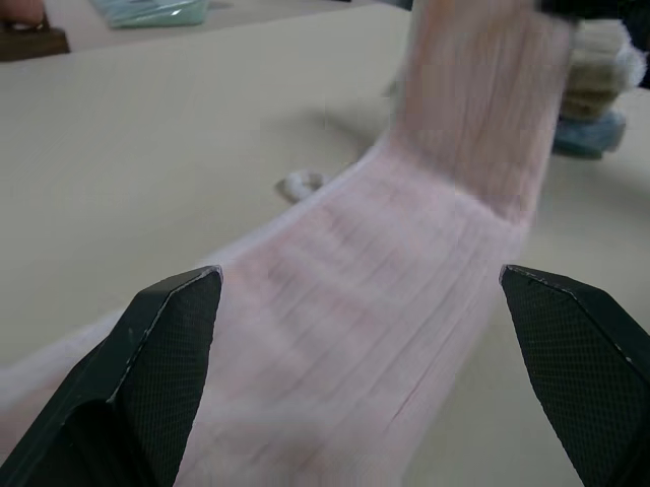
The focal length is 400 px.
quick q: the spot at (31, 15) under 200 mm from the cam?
No.
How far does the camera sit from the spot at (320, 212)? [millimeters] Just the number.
234
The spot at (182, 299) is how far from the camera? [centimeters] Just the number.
7.8
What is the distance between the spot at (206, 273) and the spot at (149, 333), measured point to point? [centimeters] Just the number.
3.0
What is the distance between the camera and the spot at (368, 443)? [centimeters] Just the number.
14.2
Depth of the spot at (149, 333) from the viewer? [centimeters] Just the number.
6.4
